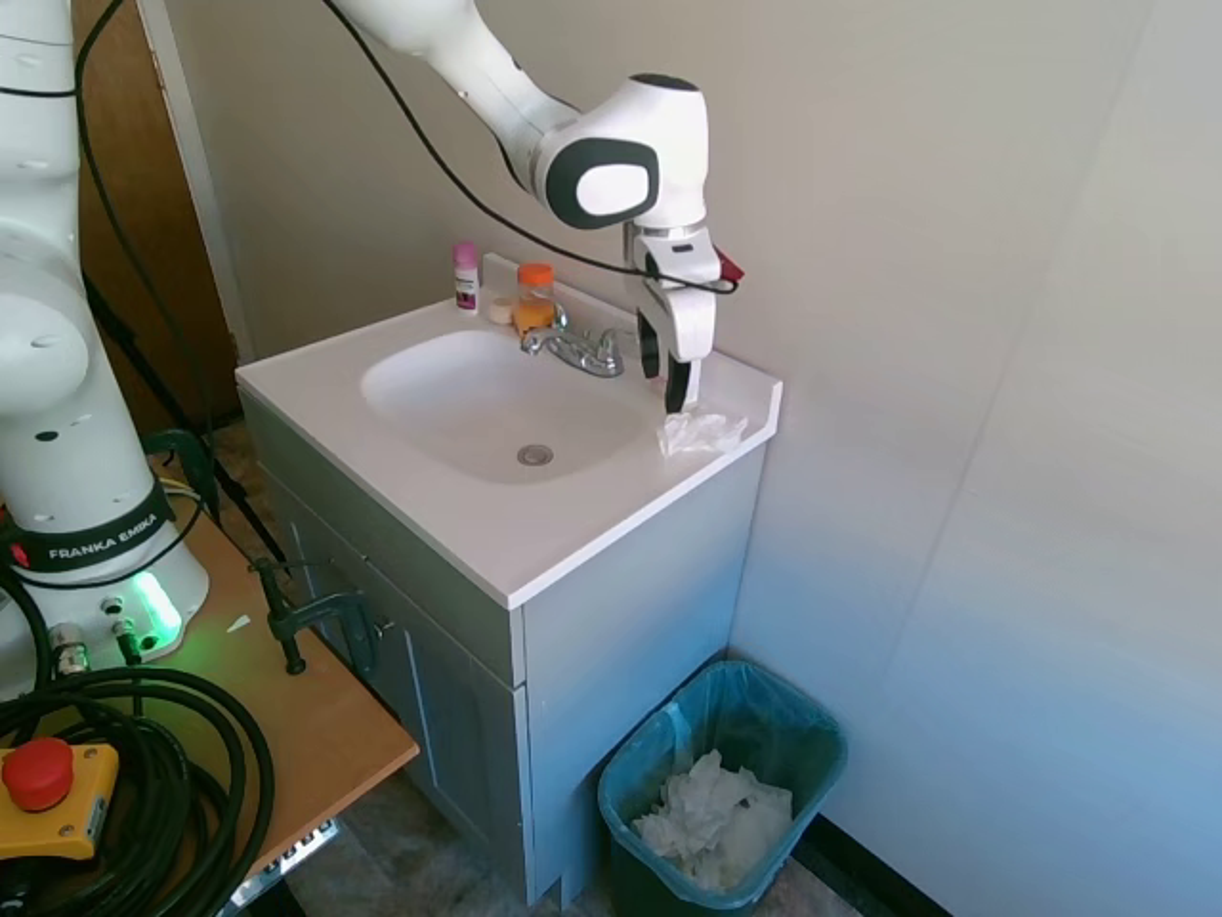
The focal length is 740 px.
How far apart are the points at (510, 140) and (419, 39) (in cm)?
17.2
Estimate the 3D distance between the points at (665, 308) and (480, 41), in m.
0.302
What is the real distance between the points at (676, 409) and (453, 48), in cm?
42.8
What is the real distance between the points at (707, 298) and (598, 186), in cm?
15.3
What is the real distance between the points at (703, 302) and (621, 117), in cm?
18.7
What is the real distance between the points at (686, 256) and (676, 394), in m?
0.170
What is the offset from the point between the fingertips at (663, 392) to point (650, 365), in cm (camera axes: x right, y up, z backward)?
-1.5, 3.5, -2.1
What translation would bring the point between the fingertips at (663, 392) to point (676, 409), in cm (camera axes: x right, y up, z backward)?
1.3, -2.4, 3.9
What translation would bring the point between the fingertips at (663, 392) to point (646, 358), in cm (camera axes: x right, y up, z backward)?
-2.0, 4.4, -1.3
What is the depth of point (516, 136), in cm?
74.6
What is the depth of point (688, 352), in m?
0.762
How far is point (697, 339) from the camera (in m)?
0.757
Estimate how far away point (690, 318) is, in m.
0.744
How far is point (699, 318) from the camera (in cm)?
74.6
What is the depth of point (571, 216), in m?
0.695
